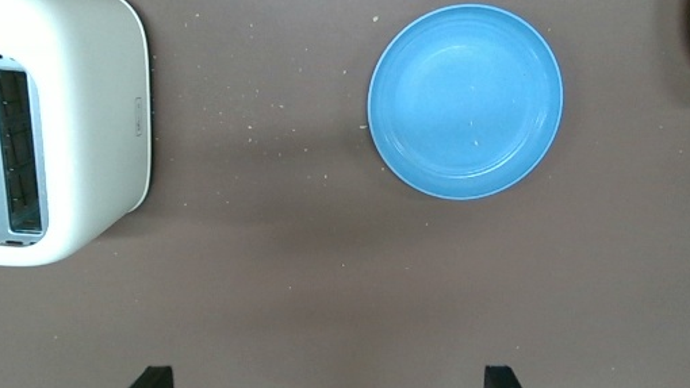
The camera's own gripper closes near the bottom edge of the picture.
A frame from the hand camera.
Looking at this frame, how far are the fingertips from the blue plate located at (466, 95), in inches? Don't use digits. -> seventeen inches
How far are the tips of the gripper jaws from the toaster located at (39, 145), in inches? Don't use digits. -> thirteen inches
